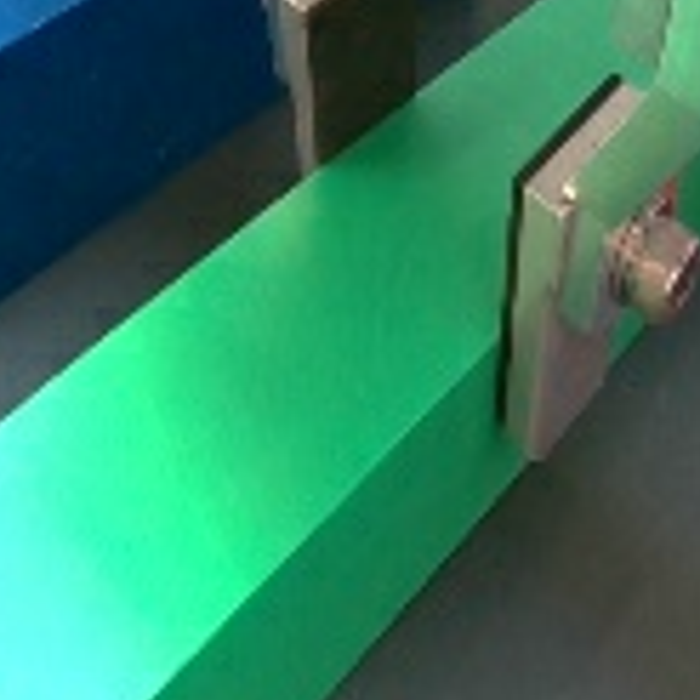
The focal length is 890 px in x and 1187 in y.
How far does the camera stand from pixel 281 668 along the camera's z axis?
0.127 meters

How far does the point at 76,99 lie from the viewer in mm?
171

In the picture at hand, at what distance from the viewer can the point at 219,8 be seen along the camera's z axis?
0.187 m

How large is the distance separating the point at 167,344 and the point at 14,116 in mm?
51

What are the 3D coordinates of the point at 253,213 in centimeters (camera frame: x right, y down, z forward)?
(-2.0, -2.1, 19.2)

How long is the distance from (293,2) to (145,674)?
0.262 ft

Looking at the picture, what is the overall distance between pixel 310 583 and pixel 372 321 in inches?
1.30

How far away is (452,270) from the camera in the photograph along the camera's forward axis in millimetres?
145

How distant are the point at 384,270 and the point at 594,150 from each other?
0.121 ft

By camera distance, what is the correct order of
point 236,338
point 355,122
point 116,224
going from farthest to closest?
point 116,224 → point 355,122 → point 236,338

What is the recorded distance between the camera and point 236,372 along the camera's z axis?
5.21 inches

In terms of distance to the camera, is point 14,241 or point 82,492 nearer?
point 82,492

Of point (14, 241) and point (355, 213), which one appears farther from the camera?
point (14, 241)

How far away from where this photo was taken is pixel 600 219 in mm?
116

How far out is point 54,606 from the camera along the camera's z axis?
11.1 cm

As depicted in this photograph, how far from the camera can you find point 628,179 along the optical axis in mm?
119

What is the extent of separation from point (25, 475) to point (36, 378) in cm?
4.8

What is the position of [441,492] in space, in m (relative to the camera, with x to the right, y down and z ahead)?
(0.015, 0.017, 0.144)

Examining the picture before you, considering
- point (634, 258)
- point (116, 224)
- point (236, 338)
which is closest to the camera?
point (634, 258)

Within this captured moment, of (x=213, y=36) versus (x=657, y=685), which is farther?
(x=213, y=36)

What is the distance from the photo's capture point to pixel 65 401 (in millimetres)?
129

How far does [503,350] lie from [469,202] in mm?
24

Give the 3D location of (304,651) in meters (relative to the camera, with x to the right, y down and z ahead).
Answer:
(-0.007, 0.034, 0.130)
